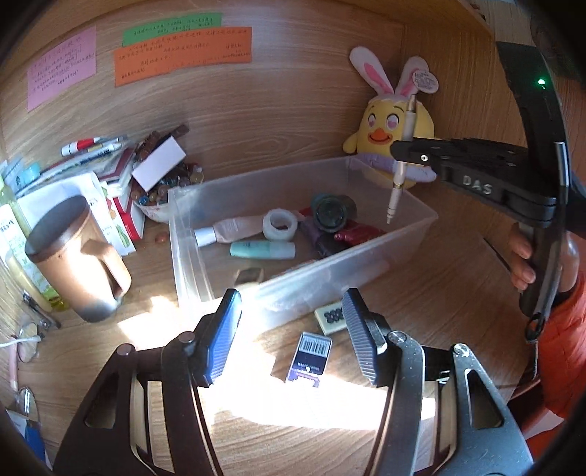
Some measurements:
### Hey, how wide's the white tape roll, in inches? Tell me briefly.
In reality, the white tape roll is 1.5 inches wide.

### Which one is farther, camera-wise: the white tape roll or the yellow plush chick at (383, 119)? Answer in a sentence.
As for the white tape roll and the yellow plush chick at (383, 119), the farther away is the yellow plush chick.

